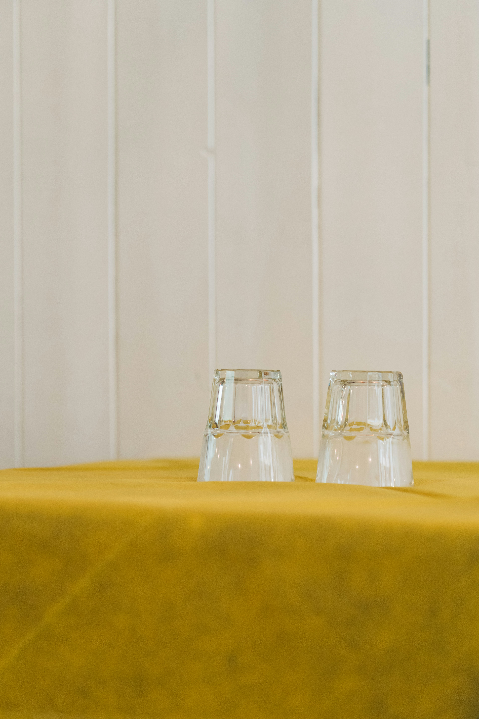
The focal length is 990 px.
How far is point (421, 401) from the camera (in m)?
1.056
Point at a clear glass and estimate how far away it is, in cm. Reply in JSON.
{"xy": [245, 428], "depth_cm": 79.9}
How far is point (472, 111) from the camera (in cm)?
104.9
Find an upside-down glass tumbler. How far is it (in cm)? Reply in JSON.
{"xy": [365, 431], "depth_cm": 78.2}
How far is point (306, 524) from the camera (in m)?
0.638
